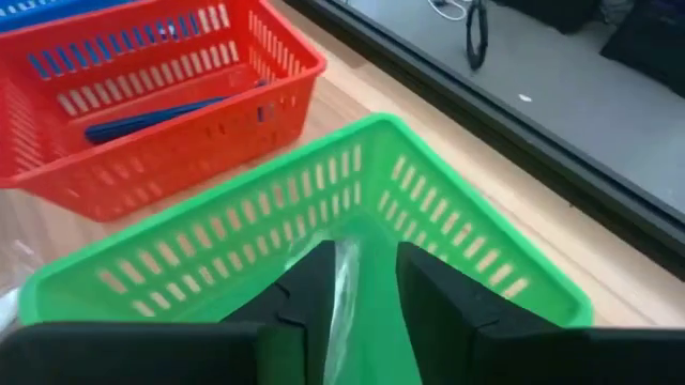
[request] Of the two sideways gaps around the red basket at (139, 58), is the gap to the left border the larger one?
A) yes B) no
[reply] B
[request] To set a sponge in the same half of the image as the part of the red basket at (139, 58), should the robot put it in the left or right half?
A) left B) right
[reply] A
